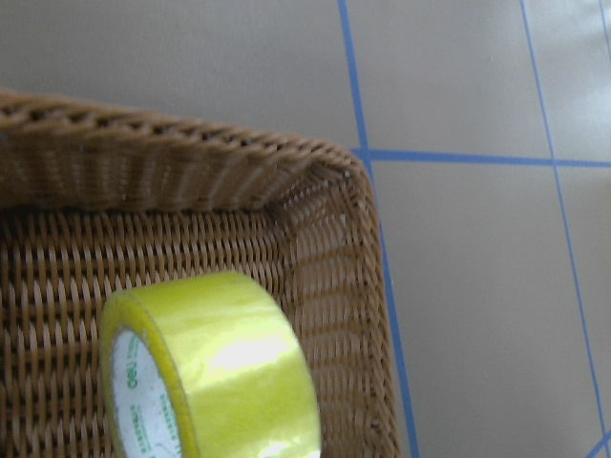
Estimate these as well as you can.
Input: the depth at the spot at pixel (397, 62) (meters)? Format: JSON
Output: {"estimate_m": 0.486}
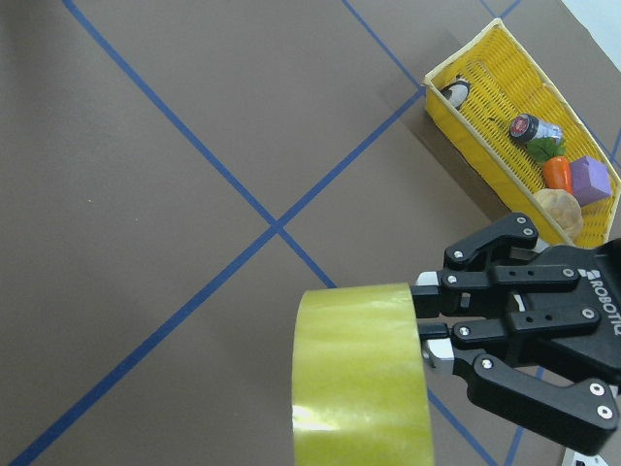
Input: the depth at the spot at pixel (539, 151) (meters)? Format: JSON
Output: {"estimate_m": 0.819}
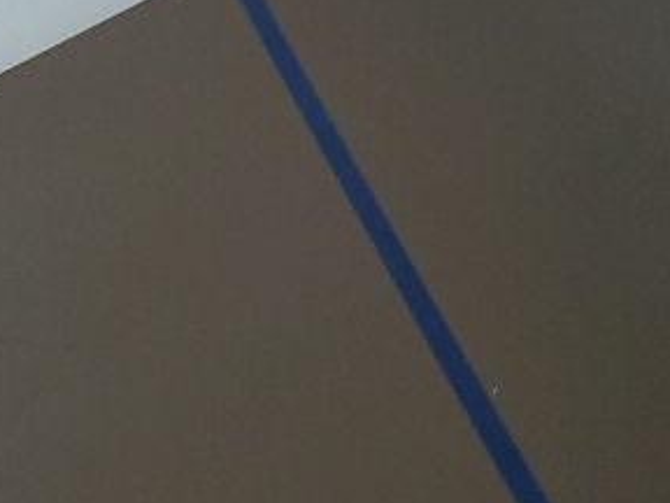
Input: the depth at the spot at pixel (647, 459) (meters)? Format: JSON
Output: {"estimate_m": 0.363}
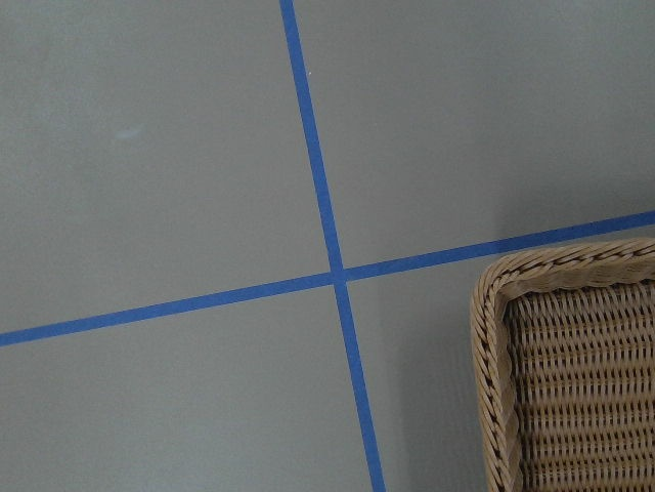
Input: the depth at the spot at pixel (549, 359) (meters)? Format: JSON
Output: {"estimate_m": 0.352}
